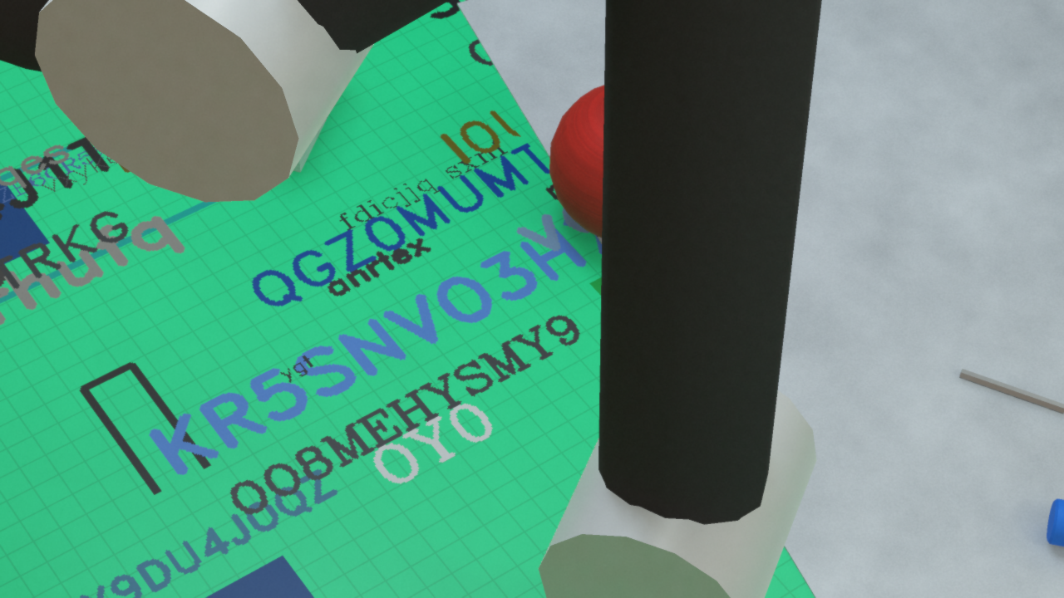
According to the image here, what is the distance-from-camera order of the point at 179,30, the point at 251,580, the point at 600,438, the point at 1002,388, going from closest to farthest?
1. the point at 179,30
2. the point at 600,438
3. the point at 251,580
4. the point at 1002,388

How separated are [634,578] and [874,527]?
8.44 inches

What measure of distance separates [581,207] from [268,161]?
0.411 m

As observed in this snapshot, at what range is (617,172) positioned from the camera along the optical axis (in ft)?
1.876

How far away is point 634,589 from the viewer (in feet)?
2.230

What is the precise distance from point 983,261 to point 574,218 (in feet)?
0.586

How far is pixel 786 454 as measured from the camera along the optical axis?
27.49 inches

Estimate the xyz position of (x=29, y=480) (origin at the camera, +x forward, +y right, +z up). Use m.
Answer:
(0.868, -0.197, -0.071)

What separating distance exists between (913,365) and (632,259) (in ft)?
1.167

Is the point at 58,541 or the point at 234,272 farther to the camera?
the point at 234,272

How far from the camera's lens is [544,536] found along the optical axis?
85.8 cm

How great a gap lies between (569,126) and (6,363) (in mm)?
252

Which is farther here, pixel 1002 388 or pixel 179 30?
pixel 1002 388

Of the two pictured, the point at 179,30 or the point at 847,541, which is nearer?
the point at 179,30

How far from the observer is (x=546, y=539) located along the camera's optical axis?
0.857 metres

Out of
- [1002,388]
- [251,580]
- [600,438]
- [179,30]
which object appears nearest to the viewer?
[179,30]

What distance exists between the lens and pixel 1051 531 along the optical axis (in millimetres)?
850

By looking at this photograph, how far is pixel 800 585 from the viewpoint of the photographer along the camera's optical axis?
84.7 centimetres

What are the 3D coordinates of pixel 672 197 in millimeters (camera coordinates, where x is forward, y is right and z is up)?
(561, 36, 26)

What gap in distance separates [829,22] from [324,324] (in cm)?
29.6

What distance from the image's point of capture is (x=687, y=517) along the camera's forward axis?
66.5 centimetres

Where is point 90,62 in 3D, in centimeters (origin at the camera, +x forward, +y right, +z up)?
(51.9, -10.4, 5.5)

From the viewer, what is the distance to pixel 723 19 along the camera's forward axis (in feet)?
1.685
